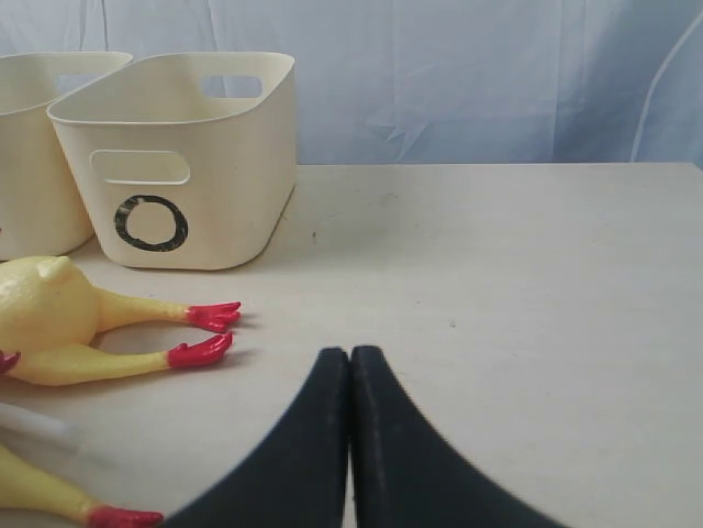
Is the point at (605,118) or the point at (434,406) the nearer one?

point at (434,406)

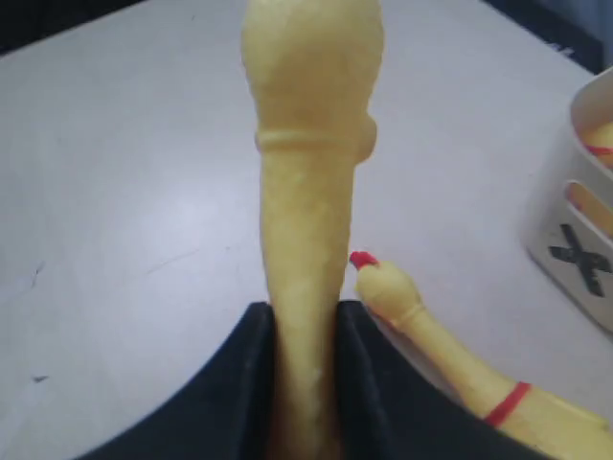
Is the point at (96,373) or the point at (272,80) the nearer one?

point at (272,80)

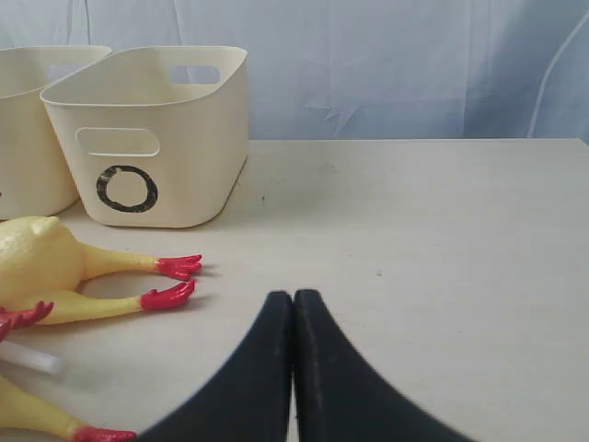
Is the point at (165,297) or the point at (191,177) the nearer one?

point at (165,297)

